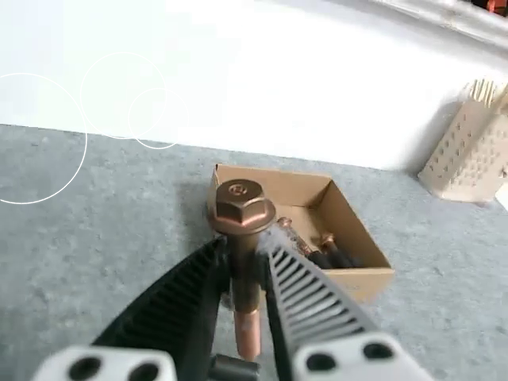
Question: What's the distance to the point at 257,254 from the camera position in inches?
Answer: 4.5

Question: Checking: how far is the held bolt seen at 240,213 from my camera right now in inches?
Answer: 4.1

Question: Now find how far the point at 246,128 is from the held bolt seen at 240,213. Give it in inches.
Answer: 16.8

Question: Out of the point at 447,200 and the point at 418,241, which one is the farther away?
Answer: point at 447,200

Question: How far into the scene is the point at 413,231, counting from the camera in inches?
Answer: 20.2

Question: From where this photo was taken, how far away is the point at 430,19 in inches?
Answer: 18.4

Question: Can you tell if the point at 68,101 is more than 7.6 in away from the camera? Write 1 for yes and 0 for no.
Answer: 1

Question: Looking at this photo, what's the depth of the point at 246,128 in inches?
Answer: 20.4

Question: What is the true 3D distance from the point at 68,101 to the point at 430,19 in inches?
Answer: 18.4

